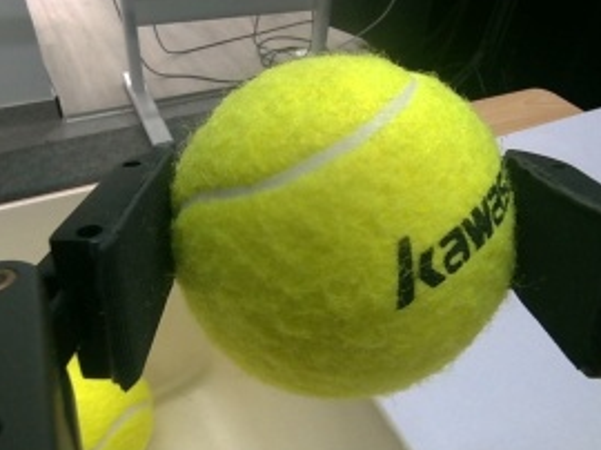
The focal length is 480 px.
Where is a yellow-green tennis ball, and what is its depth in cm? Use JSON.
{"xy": [343, 208], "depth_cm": 6.3}
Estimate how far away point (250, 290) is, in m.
0.068
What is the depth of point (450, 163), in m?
0.068
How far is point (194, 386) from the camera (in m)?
0.288
